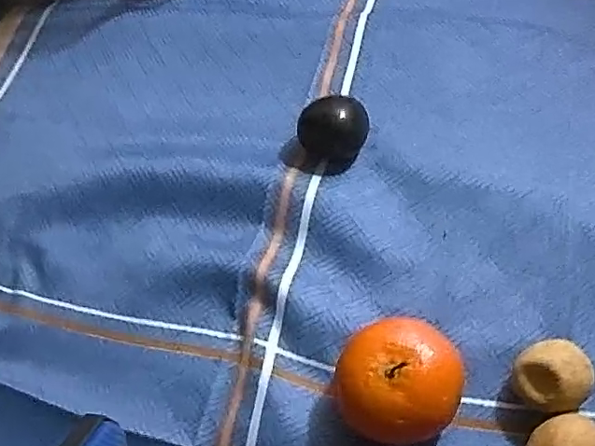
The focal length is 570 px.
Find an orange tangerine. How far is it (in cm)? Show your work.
Position in the image: (398, 381)
Endpoints: (385, 445), (412, 317)
Size in the image = √((412 − 385)² + (445 − 317)²) = 131 px
Real size ≈ 4.0 cm
Distance from the camera = focal length × real size / size in the image = 570 × 4.0 / 131 = 17.4 cm
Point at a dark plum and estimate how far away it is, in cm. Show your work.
Position in the image: (332, 133)
Endpoints: (297, 128), (369, 128)
Size in the image = 369 − 297 = 72 px
Real size ≈ 2.8 cm
Distance from the camera = focal length × real size / size in the image = 570 × 2.8 / 72 = 22.2 cm
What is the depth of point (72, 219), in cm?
23.0
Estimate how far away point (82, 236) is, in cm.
22.6
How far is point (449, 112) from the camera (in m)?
0.236
